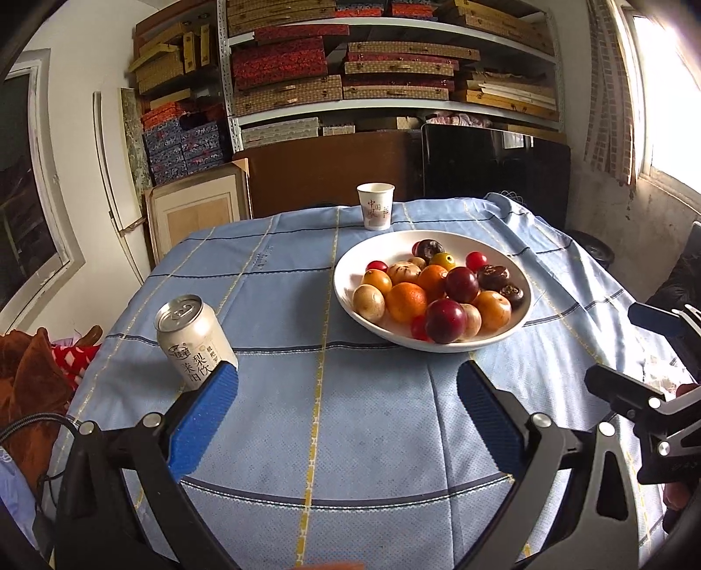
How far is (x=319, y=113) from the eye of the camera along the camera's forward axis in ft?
3.809

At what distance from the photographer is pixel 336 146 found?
1.167 m

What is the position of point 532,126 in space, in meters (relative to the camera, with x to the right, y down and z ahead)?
(1.093, -0.952, 1.085)

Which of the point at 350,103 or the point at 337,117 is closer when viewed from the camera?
the point at 350,103

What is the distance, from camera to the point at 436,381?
23.4 cm

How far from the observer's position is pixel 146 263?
1.257 meters

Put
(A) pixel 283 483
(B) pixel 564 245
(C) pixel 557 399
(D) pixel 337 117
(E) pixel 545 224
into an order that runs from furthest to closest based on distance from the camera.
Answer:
(D) pixel 337 117
(E) pixel 545 224
(B) pixel 564 245
(C) pixel 557 399
(A) pixel 283 483

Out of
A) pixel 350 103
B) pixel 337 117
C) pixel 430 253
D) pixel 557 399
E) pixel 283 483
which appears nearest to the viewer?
pixel 283 483

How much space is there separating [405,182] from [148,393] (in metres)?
1.312

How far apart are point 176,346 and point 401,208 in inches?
21.06

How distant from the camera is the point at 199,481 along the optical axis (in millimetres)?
160

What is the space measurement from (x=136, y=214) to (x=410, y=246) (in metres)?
1.521

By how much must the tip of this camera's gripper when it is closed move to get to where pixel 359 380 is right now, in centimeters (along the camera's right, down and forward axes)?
(1.2, 5.2, 11.6)

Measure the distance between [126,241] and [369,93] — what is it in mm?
1465

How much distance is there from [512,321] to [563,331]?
93 millimetres

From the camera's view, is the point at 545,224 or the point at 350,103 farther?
the point at 350,103

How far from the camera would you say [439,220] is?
1.801 feet

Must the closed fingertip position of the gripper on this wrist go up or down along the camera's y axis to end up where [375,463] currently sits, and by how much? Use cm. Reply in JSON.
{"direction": "down", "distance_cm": 10.1}

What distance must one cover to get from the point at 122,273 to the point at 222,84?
1094mm

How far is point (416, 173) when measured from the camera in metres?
1.220

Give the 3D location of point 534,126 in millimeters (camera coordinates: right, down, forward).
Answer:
(1111, -959, 1087)

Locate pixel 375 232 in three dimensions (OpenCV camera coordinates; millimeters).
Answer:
(57, -111, 522)

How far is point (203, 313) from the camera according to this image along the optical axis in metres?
0.216

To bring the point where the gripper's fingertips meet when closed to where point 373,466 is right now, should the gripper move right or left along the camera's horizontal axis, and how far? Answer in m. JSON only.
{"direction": "right", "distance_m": 0.021}

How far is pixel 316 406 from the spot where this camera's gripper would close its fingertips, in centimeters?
12.2

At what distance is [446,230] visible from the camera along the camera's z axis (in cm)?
50.7

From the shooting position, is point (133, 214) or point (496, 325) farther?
point (133, 214)
